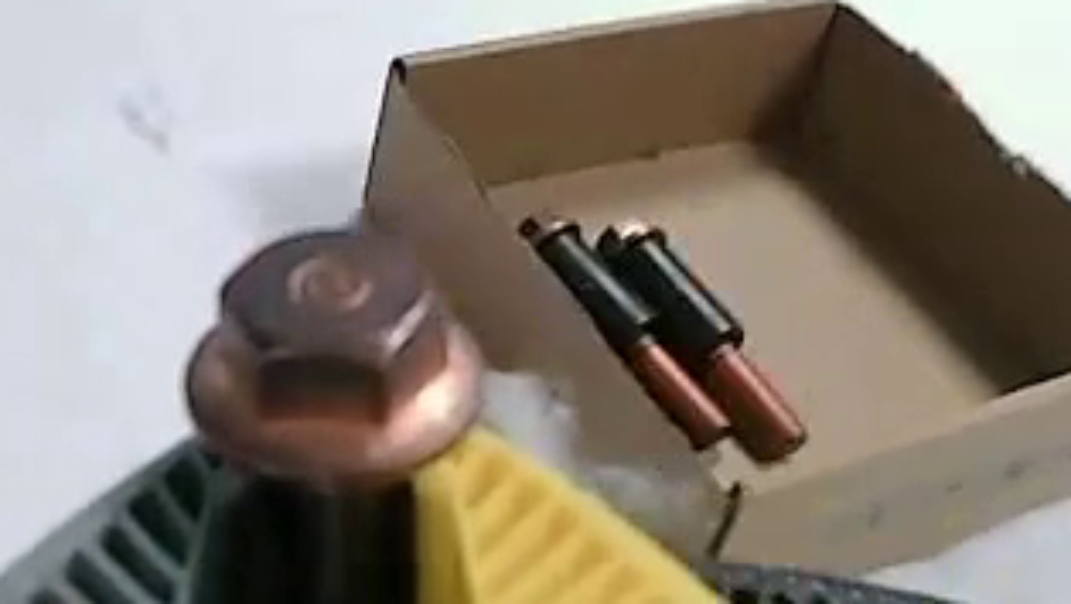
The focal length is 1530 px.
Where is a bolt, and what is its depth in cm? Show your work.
Pixel: (318, 356)
Opposite edges: (213, 445), (439, 291)
Size in pixels = sqrt((439 - 213)^2 + (445 - 291)^2) = 273 px
Physical size: about 2.0 cm
Depth = focal length * physical size / size in pixels = 1530 * 2.0 / 273 = 11.2 cm
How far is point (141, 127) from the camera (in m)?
0.418
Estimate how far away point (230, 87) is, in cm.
43.9
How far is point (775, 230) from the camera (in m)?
0.435
